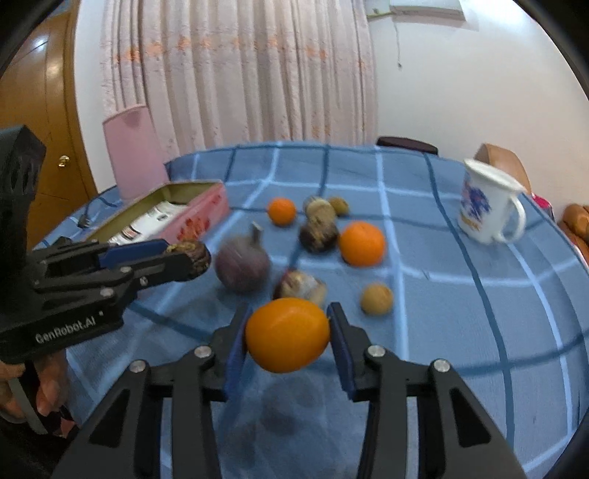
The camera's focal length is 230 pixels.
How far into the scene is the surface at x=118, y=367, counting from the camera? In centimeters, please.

It's roughly 13.1 centimeters from the lens.

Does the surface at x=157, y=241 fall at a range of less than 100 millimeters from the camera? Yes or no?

no

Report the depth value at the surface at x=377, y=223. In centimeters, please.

Close to 27.3 centimeters.

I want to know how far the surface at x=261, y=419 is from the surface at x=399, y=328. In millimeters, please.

Straight line: 121 millimeters.

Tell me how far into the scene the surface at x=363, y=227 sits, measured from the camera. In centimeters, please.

About 20.8 centimeters from the camera.

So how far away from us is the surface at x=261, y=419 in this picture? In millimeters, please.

The depth is 111 millimeters.

